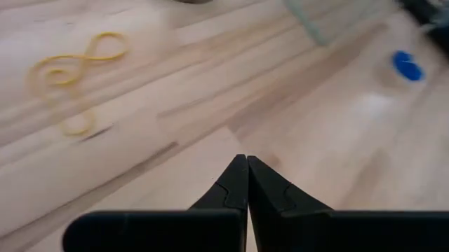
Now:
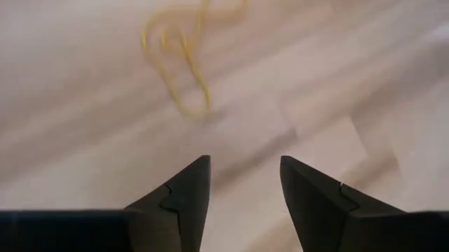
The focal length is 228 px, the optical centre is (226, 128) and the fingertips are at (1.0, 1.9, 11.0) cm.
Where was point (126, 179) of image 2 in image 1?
out of view
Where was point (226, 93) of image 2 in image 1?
[109, 115]
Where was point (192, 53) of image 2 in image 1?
[75, 86]
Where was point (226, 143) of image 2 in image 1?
[109, 156]
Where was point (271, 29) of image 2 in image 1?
[150, 66]
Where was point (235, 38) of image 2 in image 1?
[117, 73]
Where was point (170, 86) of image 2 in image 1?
[52, 112]
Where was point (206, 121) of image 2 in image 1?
[88, 138]
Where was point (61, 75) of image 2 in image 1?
out of view
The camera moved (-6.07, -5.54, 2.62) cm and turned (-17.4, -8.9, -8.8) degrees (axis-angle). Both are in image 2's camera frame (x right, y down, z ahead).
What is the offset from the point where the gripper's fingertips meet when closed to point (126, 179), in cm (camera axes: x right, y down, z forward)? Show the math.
Same point in image 1: out of view, so can't triangulate
Estimated depth ≈ 13.9 cm
Right of the camera = (x - centre x) · depth / focal length = (126 - 226) · 13.9 / 228 = -6.1 cm
Down from the camera = (y - centre y) · depth / focal length = (179 - 128) · 13.9 / 228 = 3.1 cm
From the fingertips = (right, down, depth) - fingertips = (-6.1, 3.1, 13.9) - (1.0, 1.9, 11.0) = (-7.1, 1.2, 2.9) cm
Would the fingertips close on that exact spot? no
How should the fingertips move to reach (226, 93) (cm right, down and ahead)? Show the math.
Same point in image 1: (109, 115)
Lens distortion: small
Without the rotation = (109, 115) rotated by (17.4, 8.9, 8.8) degrees = (153, 30)
Shift in x = 153 - 226 = -73 px
Pixels from centre = 153 - 226 = -73 px
Depth = (focal length · move right - pixels from centre · move ahead) / shift = (228 · (-6.07) - (-73) · 2.62) / (-73) = (-1383.96 - (-191.26)) / (-73) = -1192.7 / (-73) = 16.3 cm
Right of the camera = (x - centre x) · depth / focal length = (226 - 226) · 16.3 / 228 = 0.0 cm
Down from the camera = (y - centre y) · depth / focal length = (93 - 128) · 16.3 / 228 = -2.5 cm
From the fingertips = (right, down, depth) - fingertips = (0.0, -2.5, 16.3) - (1.0, 1.9, 11.0) = (-1.0, -4.4, 5.3) cm
Would the fingertips close on that exact spot? no
